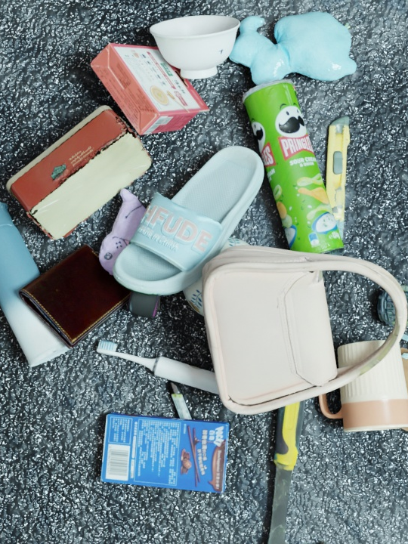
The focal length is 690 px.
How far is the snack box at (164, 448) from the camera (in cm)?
87.6
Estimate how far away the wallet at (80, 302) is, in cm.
87.8
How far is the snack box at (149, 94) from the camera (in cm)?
90.7
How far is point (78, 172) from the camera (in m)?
0.843
